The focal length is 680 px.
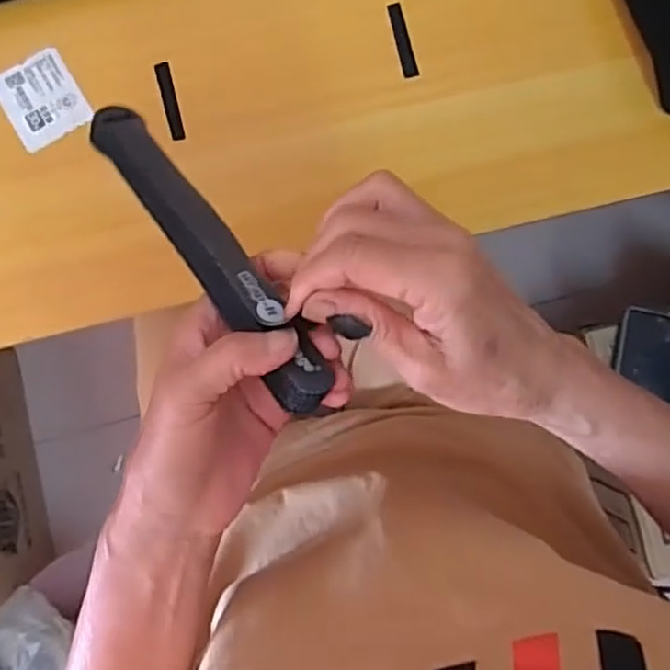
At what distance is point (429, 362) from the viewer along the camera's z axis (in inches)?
10.65

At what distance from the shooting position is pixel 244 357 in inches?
10.90

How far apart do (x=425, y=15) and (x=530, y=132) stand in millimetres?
108

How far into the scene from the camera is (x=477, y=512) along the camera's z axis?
355 mm

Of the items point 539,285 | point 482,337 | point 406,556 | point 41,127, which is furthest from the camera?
point 539,285

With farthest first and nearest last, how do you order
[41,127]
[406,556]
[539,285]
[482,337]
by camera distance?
1. [539,285]
2. [41,127]
3. [406,556]
4. [482,337]

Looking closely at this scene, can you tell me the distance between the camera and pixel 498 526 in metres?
0.338

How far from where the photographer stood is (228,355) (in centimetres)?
27.5

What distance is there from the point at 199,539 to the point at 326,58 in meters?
0.307

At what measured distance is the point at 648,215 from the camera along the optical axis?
907mm

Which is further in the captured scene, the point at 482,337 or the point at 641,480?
the point at 641,480

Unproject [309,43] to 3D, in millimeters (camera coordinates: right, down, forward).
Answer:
(-18, -199, 436)

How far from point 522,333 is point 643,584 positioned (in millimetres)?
209

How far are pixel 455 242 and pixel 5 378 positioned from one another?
2.548 feet

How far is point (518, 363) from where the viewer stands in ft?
0.886

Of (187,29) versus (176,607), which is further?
(187,29)

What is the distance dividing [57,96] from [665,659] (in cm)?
43.6

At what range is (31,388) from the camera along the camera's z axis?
0.937 m

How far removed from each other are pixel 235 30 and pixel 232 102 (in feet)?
0.175

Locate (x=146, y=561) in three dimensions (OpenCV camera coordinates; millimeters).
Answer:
(-79, 92, 298)

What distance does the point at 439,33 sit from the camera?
43.7 centimetres

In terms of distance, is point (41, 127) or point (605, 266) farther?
point (605, 266)

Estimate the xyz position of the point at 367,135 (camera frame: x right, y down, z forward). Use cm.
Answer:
(2.1, -13.2, 43.2)
